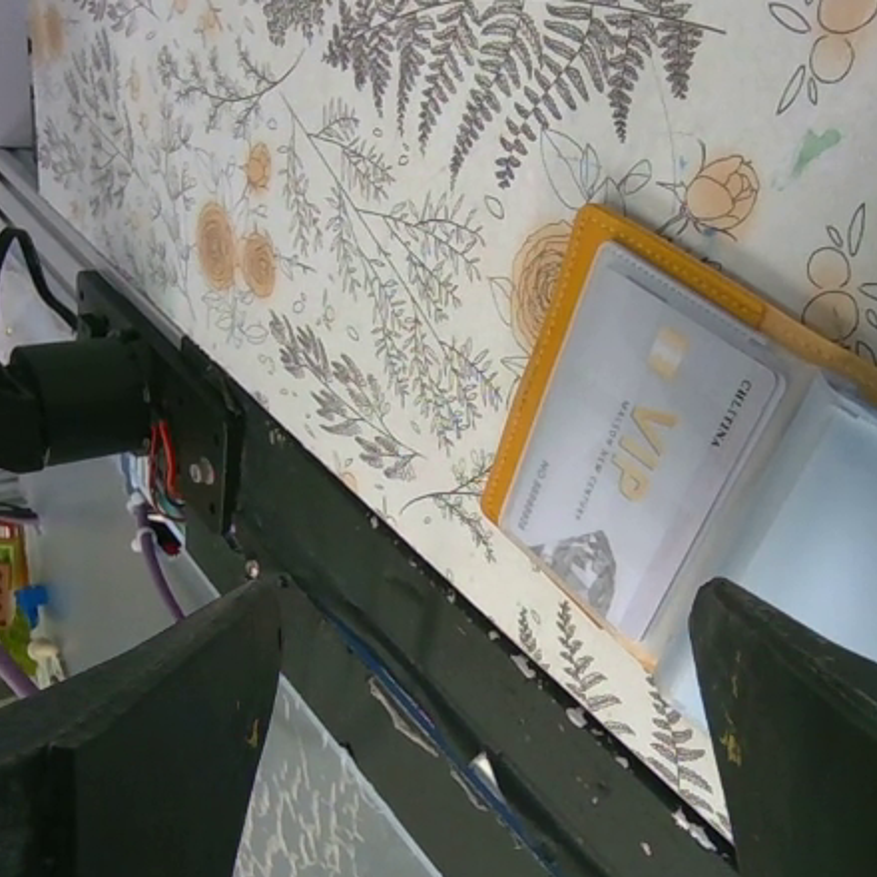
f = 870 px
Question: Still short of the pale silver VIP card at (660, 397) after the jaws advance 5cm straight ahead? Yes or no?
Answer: Yes

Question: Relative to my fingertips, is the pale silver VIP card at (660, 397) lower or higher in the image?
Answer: Higher

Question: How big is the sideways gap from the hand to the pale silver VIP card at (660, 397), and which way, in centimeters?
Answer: right: 4.2

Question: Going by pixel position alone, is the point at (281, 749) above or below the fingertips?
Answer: Below

